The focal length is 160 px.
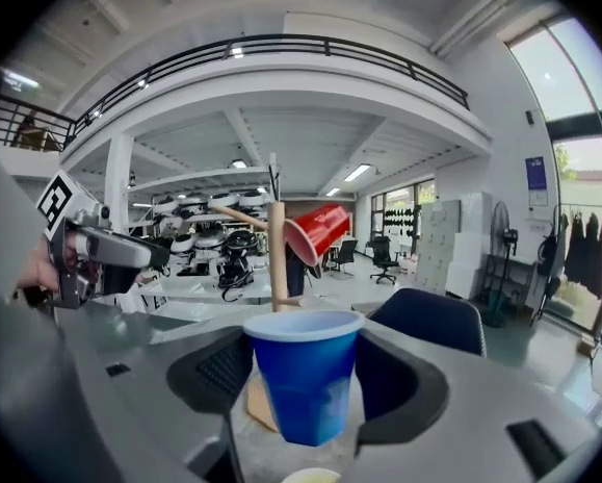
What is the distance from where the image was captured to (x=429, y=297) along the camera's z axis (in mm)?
411

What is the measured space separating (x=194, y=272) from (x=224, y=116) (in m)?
2.741

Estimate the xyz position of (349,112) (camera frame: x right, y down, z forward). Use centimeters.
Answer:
(66.4, -181.9, 180.9)

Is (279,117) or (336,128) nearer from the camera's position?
(279,117)

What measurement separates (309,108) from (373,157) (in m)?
2.055

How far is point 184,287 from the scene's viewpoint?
1.641 meters

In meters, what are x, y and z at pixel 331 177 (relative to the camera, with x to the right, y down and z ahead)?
(0.878, -1.899, 4.412)

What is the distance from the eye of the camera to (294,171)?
164.37 inches

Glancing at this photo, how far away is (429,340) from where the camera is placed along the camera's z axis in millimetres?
339

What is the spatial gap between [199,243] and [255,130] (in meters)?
2.060

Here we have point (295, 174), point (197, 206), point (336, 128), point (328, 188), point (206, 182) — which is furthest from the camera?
point (328, 188)

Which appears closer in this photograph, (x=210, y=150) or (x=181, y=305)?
(x=181, y=305)

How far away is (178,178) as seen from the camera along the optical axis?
1.348 meters

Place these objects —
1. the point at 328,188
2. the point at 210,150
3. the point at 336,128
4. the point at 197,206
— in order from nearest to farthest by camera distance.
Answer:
the point at 197,206 → the point at 336,128 → the point at 210,150 → the point at 328,188

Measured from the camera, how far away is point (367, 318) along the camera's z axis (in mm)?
513

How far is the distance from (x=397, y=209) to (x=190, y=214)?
17.199 feet

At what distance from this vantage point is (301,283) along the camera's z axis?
93.69 inches

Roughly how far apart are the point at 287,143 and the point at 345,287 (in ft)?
10.180

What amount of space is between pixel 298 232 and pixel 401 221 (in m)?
5.191

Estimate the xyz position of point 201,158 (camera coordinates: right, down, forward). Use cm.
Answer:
(-221.6, -185.4, 296.0)

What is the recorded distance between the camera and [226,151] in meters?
2.828

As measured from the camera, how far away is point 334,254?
4562 mm

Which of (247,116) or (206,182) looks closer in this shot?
(206,182)
